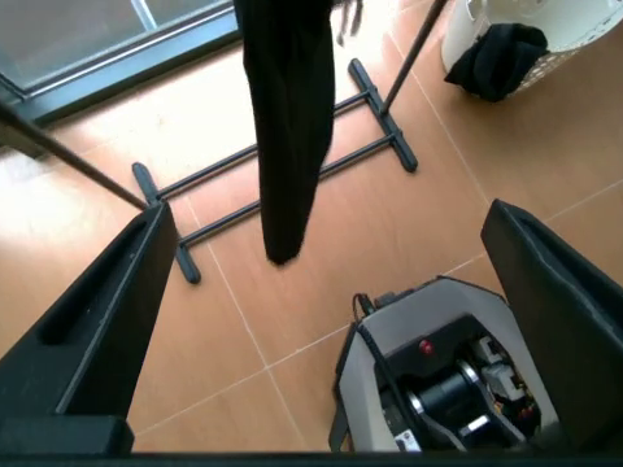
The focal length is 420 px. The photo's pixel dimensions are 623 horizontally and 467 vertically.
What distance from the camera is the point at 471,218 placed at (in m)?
1.293

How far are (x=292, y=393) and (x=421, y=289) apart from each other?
1.535 feet

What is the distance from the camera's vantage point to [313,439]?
1139 mm

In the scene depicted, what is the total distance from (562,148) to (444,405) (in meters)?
0.901

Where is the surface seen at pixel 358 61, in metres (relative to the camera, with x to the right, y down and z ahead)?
(0.136, -0.499, 1.236)

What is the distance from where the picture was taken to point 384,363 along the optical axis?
940 mm

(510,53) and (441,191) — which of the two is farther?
(441,191)

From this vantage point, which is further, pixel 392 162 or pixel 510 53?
pixel 392 162

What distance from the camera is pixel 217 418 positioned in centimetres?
113.2

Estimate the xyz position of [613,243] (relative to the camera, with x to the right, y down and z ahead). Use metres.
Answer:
(0.919, 0.030, 1.309)

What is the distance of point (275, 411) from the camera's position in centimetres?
114.9

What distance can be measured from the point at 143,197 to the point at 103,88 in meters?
0.310

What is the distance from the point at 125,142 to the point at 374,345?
2.795ft

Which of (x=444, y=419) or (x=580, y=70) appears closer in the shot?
(x=444, y=419)

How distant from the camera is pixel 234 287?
3.903 ft

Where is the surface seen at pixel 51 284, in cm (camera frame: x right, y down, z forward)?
(-70.9, 14.0, 113.4)

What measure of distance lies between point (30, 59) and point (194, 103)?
40.4cm

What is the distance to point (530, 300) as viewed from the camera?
18.6cm

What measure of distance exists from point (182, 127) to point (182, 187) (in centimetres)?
16.9

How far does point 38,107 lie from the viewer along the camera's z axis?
1.086m

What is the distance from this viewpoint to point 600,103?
1376 mm
